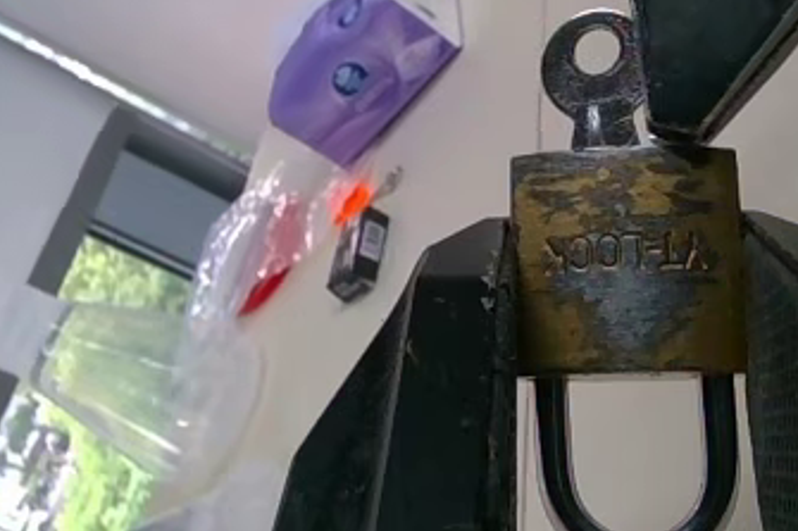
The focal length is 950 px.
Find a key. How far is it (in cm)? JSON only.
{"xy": [599, 72], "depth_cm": 10.8}
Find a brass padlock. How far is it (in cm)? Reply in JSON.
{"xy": [625, 265], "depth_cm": 9.4}
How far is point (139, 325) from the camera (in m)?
0.541
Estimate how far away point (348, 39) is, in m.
0.560
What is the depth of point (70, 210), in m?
0.910
